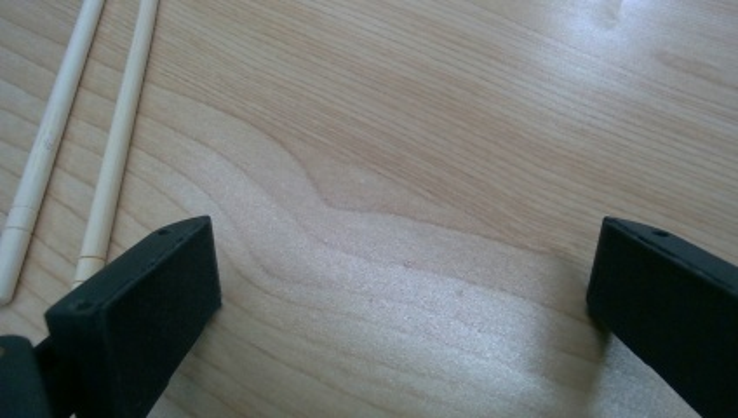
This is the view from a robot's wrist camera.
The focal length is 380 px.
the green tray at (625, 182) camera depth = not in view
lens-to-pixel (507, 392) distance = 3.4 inches
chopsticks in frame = YES
